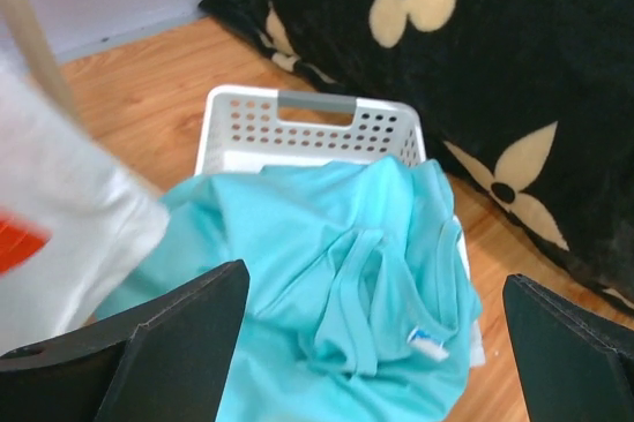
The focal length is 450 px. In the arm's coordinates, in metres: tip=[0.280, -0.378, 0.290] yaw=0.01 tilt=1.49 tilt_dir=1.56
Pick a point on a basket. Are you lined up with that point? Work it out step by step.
Basket: at (245, 138)
Spot straight below the gripper: (319, 406)
Gap right in the image ≈ -0.101 m
Gap up in the image ≈ 0.282 m
Image right, in the arm's axes = (cos(yaw), sin(yaw)) = (cos(0.01), sin(0.01)) = (1.000, 0.010)
Image up, in the arm's axes = (-sin(yaw), cos(yaw)) = (-0.010, 1.000)
Move = gap right × image right + gap up × image up = -0.101 × (1.000, 0.010) + 0.282 × (-0.010, 1.000) = (-0.104, 0.281) m
New position = tip + move = (0.280, -0.378) + (-0.104, 0.281) = (0.176, -0.097) m
Distance to move = √((-0.104)² + 0.281²) = 0.300 m
Lined up (within 0.02 m)? 0.300 ≥ 0.02, so no
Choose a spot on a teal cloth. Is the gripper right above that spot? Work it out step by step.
Teal cloth: at (348, 246)
Spot straight below the gripper: (319, 406)
Gap right in the image ≈ 0.008 m
Gap up in the image ≈ 0.112 m
Image right, in the arm's axes = (cos(yaw), sin(yaw)) = (cos(0.01), sin(0.01)) = (1.000, 0.010)
Image up, in the arm's axes = (-sin(yaw), cos(yaw)) = (-0.010, 1.000)
Move = gap right × image right + gap up × image up = 0.008 × (1.000, 0.010) + 0.112 × (-0.010, 1.000) = (0.007, 0.112) m
New position = tip + move = (0.280, -0.378) + (0.007, 0.112) = (0.287, -0.266) m
Distance to move = √(0.007² + 0.112²) = 0.112 m
Lined up (within 0.02 m)? 0.112 ≥ 0.02, so no
